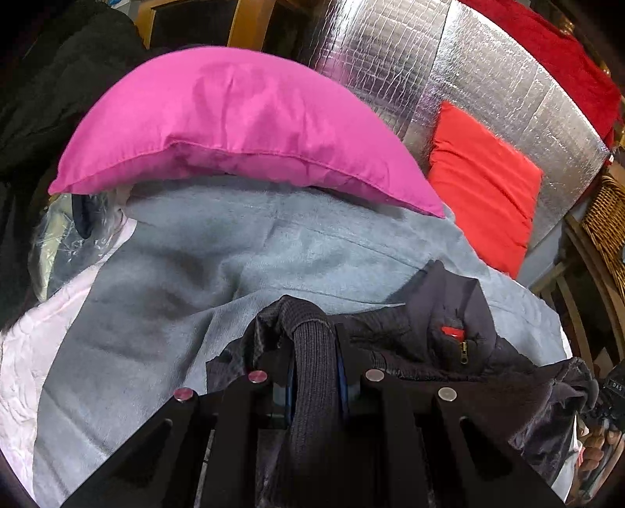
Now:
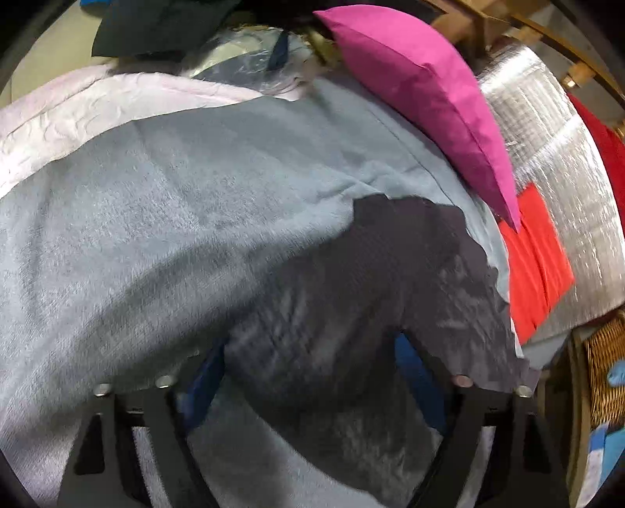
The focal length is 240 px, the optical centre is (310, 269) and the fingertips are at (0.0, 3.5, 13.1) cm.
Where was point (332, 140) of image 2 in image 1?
[177, 263]
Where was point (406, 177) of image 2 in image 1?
[266, 254]
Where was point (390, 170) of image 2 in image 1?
[245, 259]
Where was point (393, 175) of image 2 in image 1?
[251, 264]
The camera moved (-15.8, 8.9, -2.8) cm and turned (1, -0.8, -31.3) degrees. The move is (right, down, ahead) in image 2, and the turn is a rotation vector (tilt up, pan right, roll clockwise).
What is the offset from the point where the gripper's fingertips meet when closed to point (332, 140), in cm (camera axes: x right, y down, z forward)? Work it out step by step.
Same point in image 1: (177, 263)
Lens distortion: too large to triangulate
Depth by eye: about 28.6 cm
Right of the camera: about 2.9 cm
Down from the camera: about -17.3 cm
From the fingertips = (right, down, depth) - fingertips = (2.9, -17.3, 28.6) - (0.0, 3.5, 13.1) = (2.9, -20.8, 15.5) cm
If I closed now, would that point be between the fingertips? no
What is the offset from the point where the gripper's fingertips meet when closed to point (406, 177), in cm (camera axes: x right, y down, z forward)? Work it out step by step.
Same point in image 1: (266, 254)
Lens distortion: too large to triangulate
Depth by eye: about 29.5 cm
Right of the camera: about 13.2 cm
Down from the camera: about -12.7 cm
From the fingertips = (right, down, depth) - fingertips = (13.2, -12.7, 29.5) - (0.0, 3.5, 13.1) = (13.2, -16.2, 16.4) cm
If I closed now, would that point be between the fingertips? no
